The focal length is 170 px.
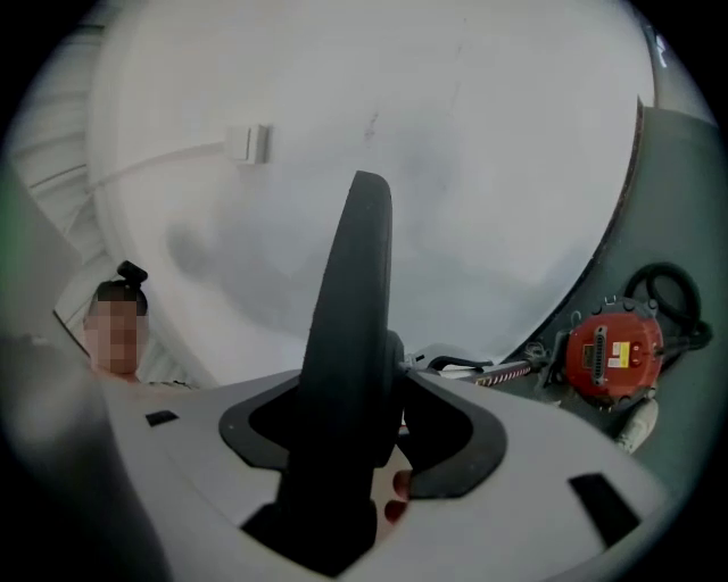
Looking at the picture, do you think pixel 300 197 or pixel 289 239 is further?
pixel 289 239

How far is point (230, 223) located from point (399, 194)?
46.7 cm

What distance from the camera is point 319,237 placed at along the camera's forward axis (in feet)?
1.39

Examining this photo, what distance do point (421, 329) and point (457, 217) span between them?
0.40 m

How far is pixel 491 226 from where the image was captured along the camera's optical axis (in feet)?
1.21

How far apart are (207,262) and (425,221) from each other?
0.72 meters

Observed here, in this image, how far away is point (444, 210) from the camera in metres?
0.36

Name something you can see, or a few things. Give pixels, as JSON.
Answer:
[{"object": "nozzle", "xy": [353, 306]}]

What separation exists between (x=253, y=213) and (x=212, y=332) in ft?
2.66

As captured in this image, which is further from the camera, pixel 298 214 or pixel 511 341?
pixel 511 341

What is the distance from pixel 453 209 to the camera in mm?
358

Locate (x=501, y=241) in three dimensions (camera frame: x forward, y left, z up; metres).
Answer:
(0.388, -0.373, 0.129)

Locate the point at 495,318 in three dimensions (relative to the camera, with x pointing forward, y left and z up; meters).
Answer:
(0.563, -0.503, -0.116)

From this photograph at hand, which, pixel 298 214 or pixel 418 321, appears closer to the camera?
pixel 298 214

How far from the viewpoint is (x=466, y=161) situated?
0.952 ft

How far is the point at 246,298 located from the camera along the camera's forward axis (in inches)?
22.62

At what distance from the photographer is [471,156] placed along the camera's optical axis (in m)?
0.28

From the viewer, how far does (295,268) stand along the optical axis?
48.6 centimetres
